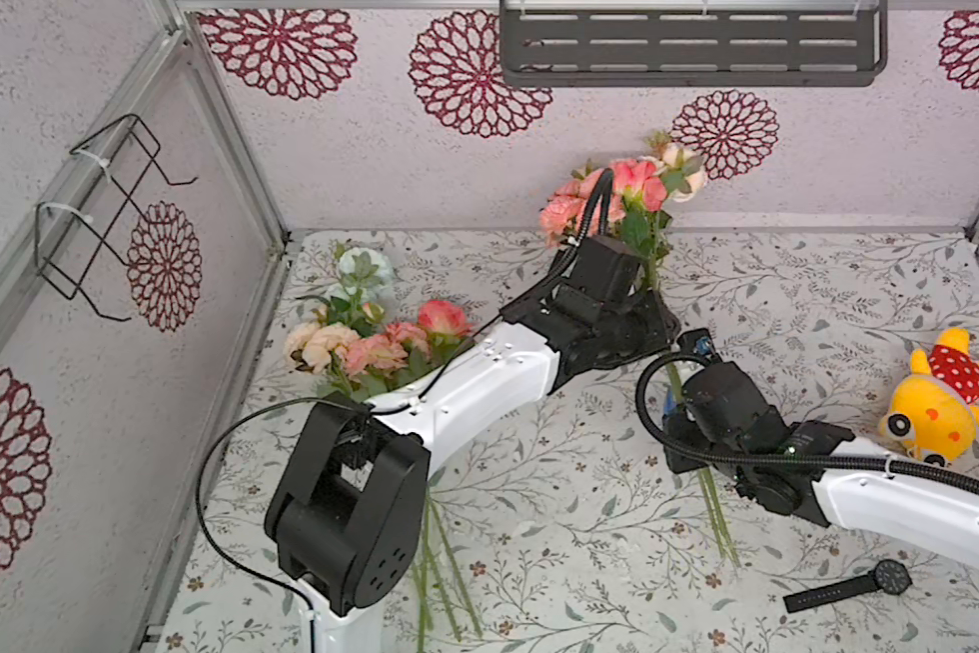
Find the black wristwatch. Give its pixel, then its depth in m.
(891, 576), 0.873 m
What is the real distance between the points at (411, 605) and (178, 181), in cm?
57.5
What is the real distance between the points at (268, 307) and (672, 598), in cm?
76.0
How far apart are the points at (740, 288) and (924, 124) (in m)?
0.370
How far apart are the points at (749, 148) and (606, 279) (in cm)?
56.1
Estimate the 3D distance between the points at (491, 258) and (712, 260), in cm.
35.8
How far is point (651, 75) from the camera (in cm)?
95.2
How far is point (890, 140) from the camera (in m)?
1.153
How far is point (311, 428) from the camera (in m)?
0.516
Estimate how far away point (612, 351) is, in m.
0.779
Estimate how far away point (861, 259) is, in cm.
120.8
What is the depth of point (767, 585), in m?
0.874
